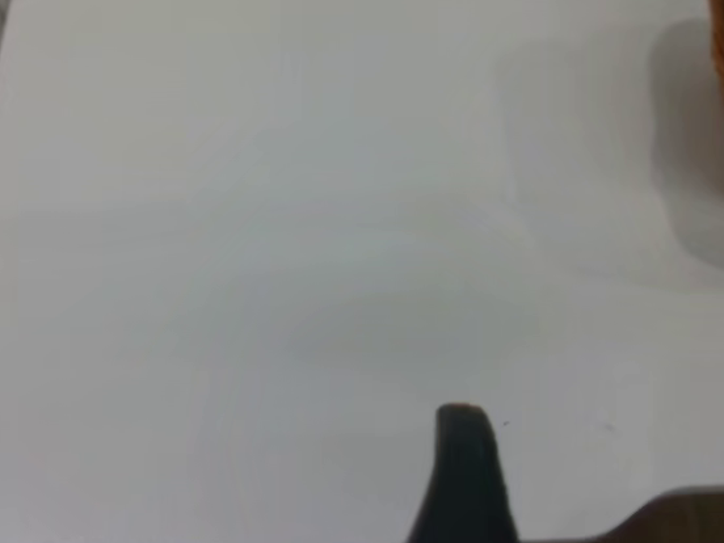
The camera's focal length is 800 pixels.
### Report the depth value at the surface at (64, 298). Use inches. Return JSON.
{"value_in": 21.1}

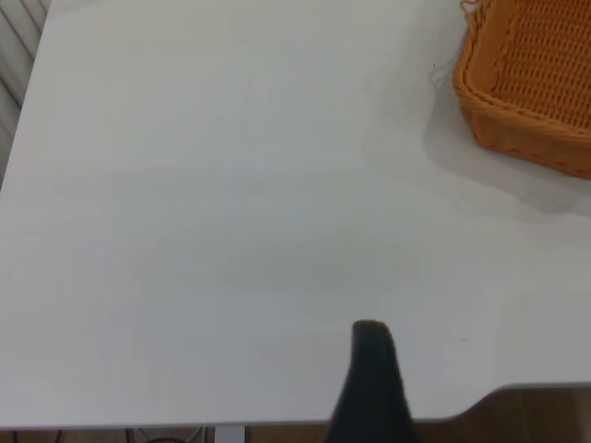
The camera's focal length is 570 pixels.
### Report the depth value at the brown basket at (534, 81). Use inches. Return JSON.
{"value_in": 22.5}

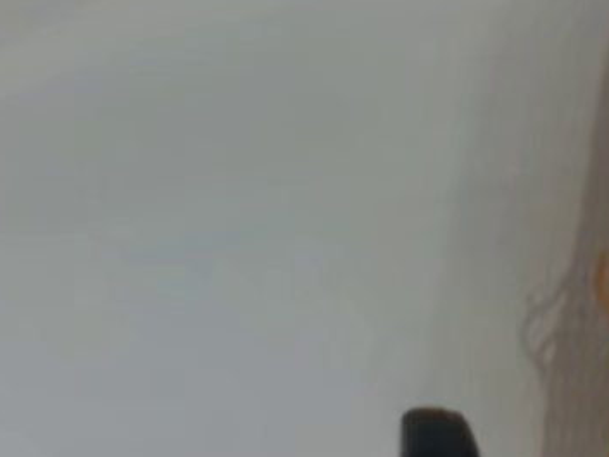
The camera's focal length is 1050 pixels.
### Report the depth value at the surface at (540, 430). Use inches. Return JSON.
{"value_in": 17.2}

